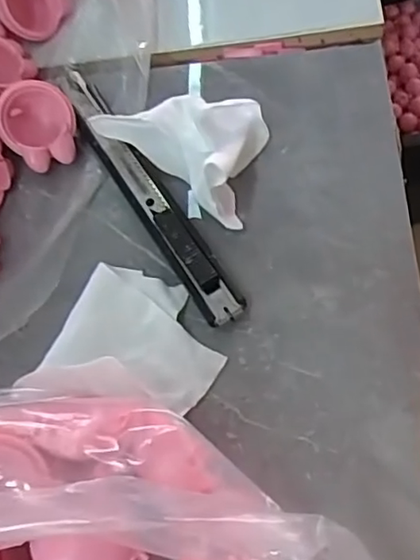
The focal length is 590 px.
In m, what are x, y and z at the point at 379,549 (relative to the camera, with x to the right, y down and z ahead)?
(0.052, 0.082, 0.171)

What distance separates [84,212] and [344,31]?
136mm

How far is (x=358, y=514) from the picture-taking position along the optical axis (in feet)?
0.576

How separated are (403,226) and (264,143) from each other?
0.211 ft

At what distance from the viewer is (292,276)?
0.212 m

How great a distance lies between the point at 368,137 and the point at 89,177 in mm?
113

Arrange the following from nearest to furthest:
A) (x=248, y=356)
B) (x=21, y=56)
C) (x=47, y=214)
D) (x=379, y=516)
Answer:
(x=379, y=516) < (x=248, y=356) < (x=47, y=214) < (x=21, y=56)

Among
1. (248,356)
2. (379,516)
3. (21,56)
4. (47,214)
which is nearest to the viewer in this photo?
(379,516)

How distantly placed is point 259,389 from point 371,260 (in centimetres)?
6.2

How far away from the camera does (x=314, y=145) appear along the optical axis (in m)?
0.233

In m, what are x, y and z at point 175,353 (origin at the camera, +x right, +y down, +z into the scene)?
(-0.012, 0.026, 0.204)

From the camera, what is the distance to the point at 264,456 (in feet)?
0.617

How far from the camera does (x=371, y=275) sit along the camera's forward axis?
206mm

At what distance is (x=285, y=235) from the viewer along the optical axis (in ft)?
0.718

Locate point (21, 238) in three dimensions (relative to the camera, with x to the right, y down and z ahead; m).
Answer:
(-0.074, -0.016, 0.238)

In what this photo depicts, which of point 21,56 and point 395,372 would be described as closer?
point 395,372

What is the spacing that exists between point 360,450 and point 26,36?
0.224 m

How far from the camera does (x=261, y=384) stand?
0.198 m

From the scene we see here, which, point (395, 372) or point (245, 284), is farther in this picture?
point (245, 284)

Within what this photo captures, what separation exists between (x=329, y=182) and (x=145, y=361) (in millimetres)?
97

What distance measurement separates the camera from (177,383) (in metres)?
0.201

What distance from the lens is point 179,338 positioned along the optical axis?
0.673ft
